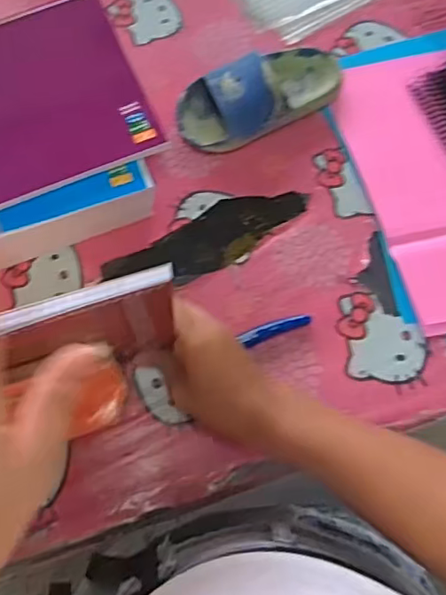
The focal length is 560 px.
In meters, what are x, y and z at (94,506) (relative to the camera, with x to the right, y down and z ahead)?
(-0.106, 0.163, 0.466)

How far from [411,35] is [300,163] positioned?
210mm

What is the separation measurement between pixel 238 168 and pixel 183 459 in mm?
276

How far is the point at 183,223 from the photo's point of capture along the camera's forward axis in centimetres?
53.5

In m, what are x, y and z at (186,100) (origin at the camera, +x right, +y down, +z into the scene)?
(-0.039, -0.205, 0.553)

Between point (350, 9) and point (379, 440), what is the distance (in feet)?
1.529

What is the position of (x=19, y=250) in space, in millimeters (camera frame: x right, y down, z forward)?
(-196, -45, 509)

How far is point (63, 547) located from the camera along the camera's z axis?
1.489 feet

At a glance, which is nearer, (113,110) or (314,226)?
(113,110)

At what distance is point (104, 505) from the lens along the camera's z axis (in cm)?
46.7

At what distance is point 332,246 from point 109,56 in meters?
0.279

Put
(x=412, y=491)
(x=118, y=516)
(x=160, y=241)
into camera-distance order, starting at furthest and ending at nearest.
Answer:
(x=160, y=241)
(x=118, y=516)
(x=412, y=491)

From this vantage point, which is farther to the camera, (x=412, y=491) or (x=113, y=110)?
(x=113, y=110)

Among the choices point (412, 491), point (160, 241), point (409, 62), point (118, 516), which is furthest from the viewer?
point (409, 62)

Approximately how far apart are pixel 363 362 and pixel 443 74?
1.028 ft

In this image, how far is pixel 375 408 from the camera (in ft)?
1.660

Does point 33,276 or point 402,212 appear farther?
point 402,212

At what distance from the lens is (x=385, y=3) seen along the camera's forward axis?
0.618m

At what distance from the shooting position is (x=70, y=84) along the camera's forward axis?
49.0cm

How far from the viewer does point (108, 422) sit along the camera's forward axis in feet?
1.574

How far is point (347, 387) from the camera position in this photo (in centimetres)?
50.7

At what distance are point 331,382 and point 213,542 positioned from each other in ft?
0.520

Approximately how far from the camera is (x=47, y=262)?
51.4cm
